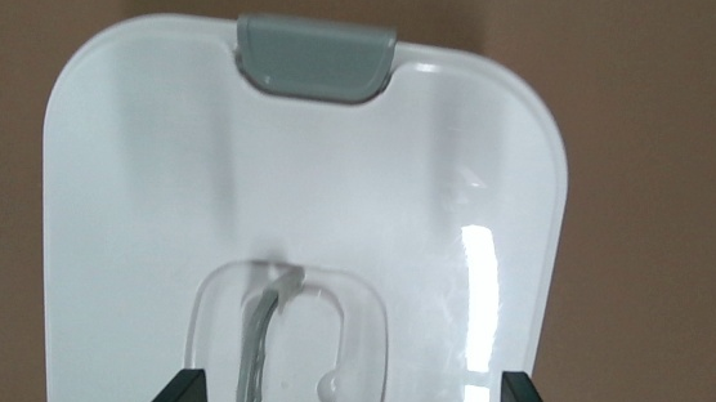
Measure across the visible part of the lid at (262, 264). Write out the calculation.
Real size ≈ 23.8 cm
Opposite edges: (45, 264), (551, 264)
Apparent size = 551 - 45 = 506 px
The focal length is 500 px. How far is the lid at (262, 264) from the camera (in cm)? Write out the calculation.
Depth = focal length * real size / apparent size = 500 * 23.8 / 506 = 23.5 cm
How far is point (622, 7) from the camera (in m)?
0.35
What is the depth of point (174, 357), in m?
0.24
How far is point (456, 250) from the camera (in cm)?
23.0
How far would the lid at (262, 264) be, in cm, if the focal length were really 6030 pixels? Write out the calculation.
Depth = focal length * real size / apparent size = 6030 * 23.8 / 506 = 283.6 cm
